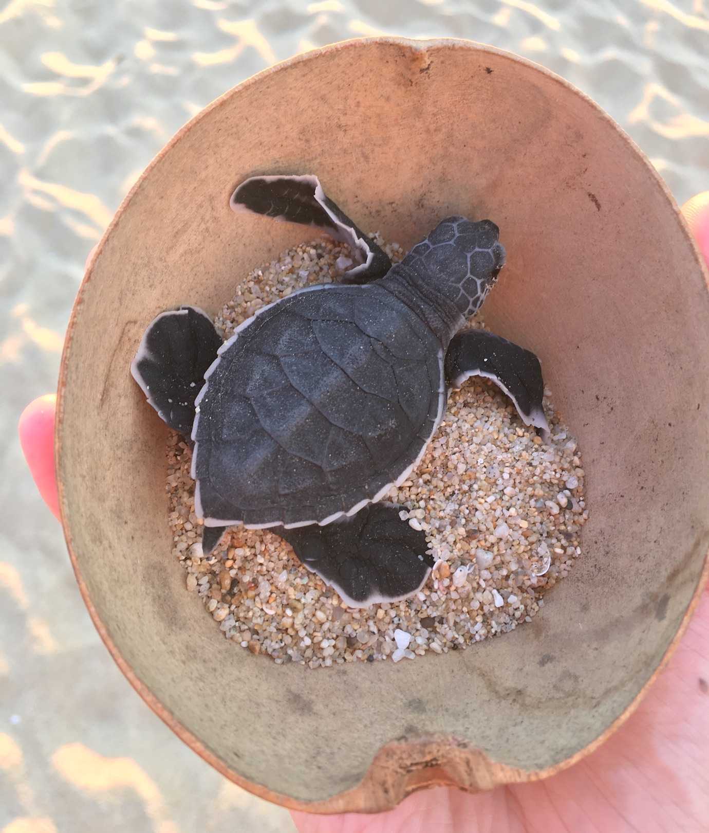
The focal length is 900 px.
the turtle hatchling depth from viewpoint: 14.0 centimeters
